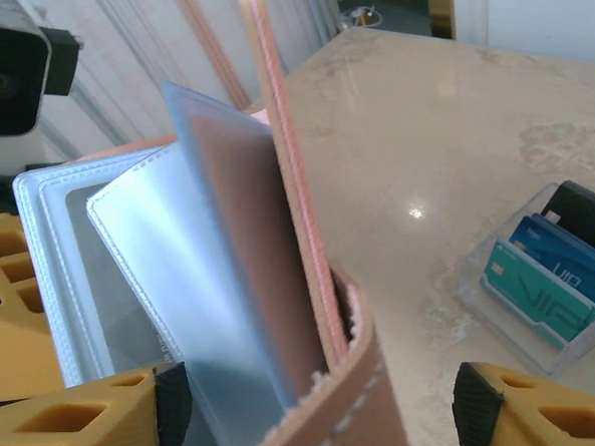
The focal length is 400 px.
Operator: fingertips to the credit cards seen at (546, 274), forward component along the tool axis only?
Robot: roughly 18.9 centimeters
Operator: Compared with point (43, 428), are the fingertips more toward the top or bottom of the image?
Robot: top
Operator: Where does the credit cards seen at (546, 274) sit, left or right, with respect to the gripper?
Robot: right
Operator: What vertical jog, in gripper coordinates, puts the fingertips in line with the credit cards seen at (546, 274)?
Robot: 8.7 centimeters down
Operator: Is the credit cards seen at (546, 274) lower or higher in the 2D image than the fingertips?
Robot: higher
